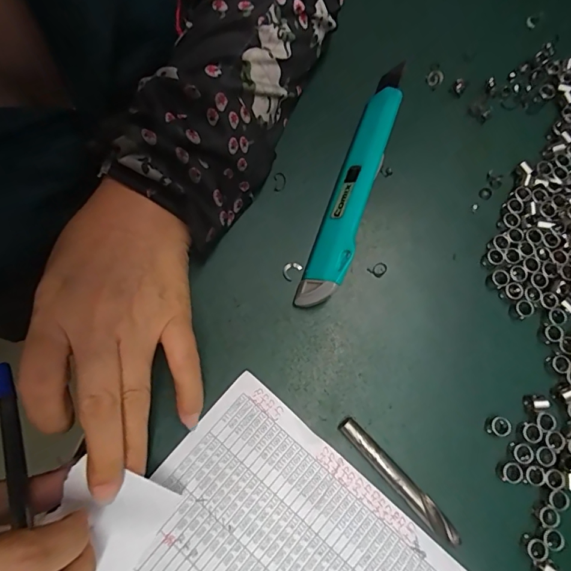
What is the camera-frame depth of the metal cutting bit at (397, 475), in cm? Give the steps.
Edges: (344, 419), (458, 545)
Actual span across the line of sight ~ 8.8 cm
Apparent span = sqrt((458 - 344)**2 + (545 - 419)**2) = 170 px
Focal length ~ 430 px
Depth = focal length * actual span / apparent span = 430 * 8.8 / 170 = 22.3 cm
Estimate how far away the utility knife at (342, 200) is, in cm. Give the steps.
Edges: (401, 62), (313, 306)
Actual span across the line of sight ~ 15.8 cm
Apparent span = sqrt((401 - 313)**2 + (306 - 62)**2) = 259 px
Depth = focal length * actual span / apparent span = 430 * 15.8 / 259 = 26.2 cm
